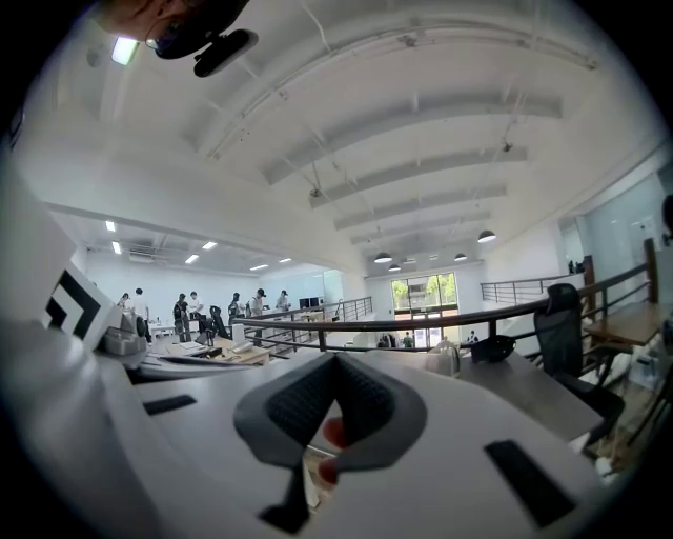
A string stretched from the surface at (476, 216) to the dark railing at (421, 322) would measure 5.55 m.
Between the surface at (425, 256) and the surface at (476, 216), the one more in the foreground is the surface at (476, 216).
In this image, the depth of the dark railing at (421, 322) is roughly 1.07 m.
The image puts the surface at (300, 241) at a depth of 3.67 m.
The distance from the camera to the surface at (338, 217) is 4.99 m.
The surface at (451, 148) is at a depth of 2.27 m.
